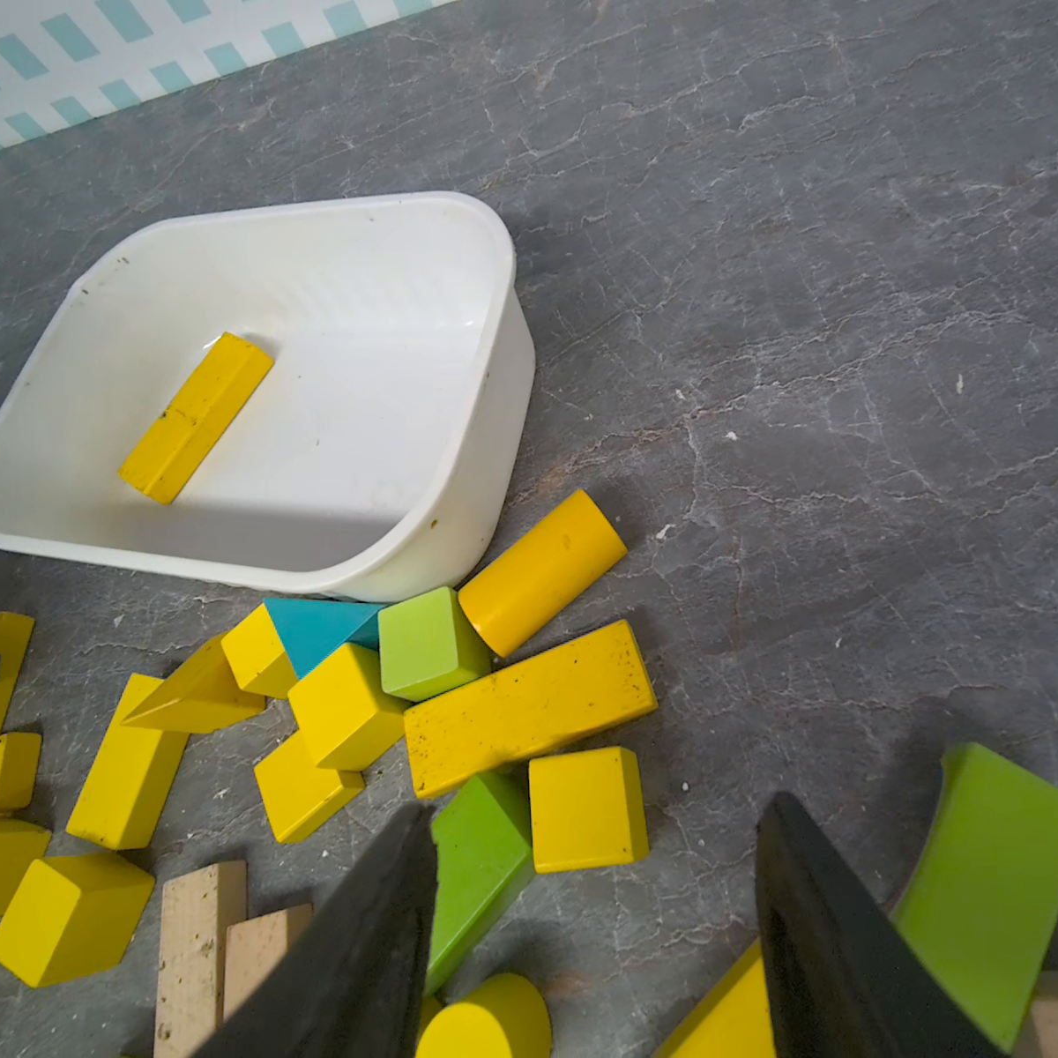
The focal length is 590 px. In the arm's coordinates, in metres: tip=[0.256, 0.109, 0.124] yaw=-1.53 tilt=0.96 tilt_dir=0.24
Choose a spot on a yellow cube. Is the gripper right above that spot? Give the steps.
Yellow cube: pixel (586, 830)
Going straight down, the gripper lands at: (684, 842)
Offset right in the image: about -0.025 m
Offset up in the image: about 0.003 m
Image right, in the arm's axes = (cos(yaw), sin(yaw)) = (cos(-1.53), sin(-1.53)) = (0.041, -0.999)
Image up, in the arm's axes = (-sin(yaw), cos(yaw)) = (0.999, 0.041)
Move = offset right * image right + offset up * image up = -0.025 * (0.041, -0.999) + 0.003 * (0.999, 0.041) = (0.002, 0.025) m
New position = tip + move = (0.256, 0.109) + (0.002, 0.025) = (0.258, 0.134) m
Length of the move = sqrt(0.002^2 + 0.025^2) = 0.025 m
Lined up (within 0.02 m)? 0.025 >= 0.02, so no
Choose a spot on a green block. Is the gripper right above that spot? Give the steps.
Green block: pixel (480, 853)
Going straight down, the gripper lands at: (684, 842)
Offset right in the image: about -0.059 m
Offset up in the image: about -0.003 m
Image right, in the arm's axes = (cos(yaw), sin(yaw)) = (cos(-1.53), sin(-1.53)) = (0.041, -0.999)
Image up, in the arm's axes = (-sin(yaw), cos(yaw)) = (0.999, 0.041)
Move = offset right * image right + offset up * image up = -0.059 * (0.041, -0.999) + (-0.003) * (0.999, 0.041) = (-0.005, 0.059) m
New position = tip + move = (0.256, 0.109) + (-0.005, 0.059) = (0.251, 0.168) m
Length of the move = sqrt((-0.005)^2 + 0.059^2) = 0.059 m
Lined up (within 0.02 m)? 0.059 >= 0.02, so no
